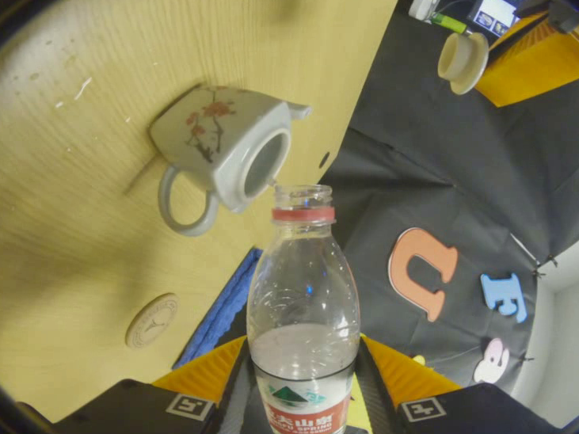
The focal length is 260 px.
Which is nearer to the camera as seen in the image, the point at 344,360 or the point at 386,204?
the point at 344,360

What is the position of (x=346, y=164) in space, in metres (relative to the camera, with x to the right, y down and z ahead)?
(0.231, -0.247, 1.002)

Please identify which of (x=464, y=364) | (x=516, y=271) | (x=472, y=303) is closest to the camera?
(x=464, y=364)

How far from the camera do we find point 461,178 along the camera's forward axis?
3.190ft

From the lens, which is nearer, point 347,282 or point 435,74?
point 347,282

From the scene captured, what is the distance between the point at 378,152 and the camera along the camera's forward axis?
3.492 ft

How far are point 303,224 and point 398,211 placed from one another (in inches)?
36.16

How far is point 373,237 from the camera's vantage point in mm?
845

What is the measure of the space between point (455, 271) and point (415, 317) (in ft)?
1.052

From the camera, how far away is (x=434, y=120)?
2.675 feet

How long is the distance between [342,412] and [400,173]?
1.090 meters

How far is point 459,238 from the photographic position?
36.99 inches

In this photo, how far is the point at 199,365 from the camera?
0.095m

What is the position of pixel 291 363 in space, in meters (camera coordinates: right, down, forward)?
(-0.001, 0.075, 0.098)

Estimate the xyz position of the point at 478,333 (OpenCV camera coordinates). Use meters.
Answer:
(0.786, 0.549, 0.736)

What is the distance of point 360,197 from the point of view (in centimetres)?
92.5

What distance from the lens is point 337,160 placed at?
1.005 m

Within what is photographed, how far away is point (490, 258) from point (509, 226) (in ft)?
0.939

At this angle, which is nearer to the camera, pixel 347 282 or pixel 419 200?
pixel 347 282

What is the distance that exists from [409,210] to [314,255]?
95.9cm

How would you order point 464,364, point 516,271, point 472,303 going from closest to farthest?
point 464,364
point 472,303
point 516,271

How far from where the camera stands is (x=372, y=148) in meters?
1.072

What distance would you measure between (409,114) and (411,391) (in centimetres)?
104.8
